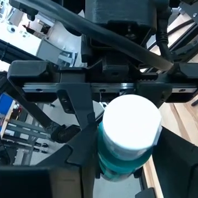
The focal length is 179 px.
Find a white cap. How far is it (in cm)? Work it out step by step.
Position in the image: (130, 127)
Opposite edges: (132, 94), (132, 159)
Size in the image = 159 - 94 = 65 px
Actual size ≈ 3.1 cm
Distance from the camera = focal length · actual size / size in the image = 179 · 3.1 / 65 = 8.5 cm
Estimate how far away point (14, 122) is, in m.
2.927
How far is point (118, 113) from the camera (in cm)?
8.3
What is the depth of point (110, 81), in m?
0.169
